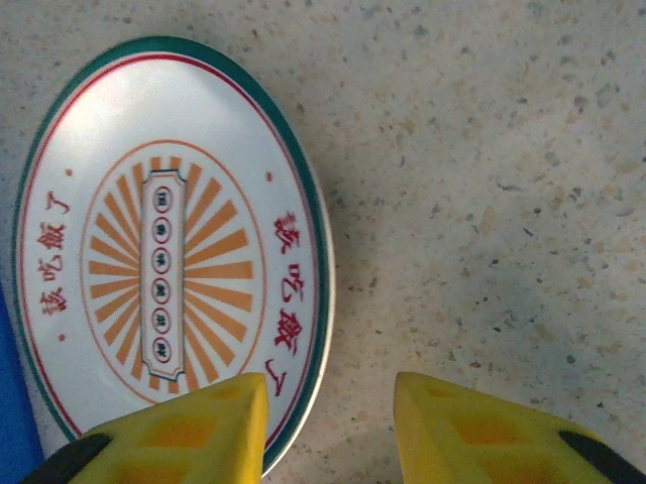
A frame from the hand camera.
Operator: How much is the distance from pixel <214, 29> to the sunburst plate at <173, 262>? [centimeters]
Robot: 9.7
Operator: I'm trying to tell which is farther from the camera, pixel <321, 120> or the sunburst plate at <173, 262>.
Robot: sunburst plate at <173, 262>
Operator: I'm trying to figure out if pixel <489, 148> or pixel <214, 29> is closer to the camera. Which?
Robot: pixel <489, 148>
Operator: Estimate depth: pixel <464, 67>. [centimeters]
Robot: 11.3
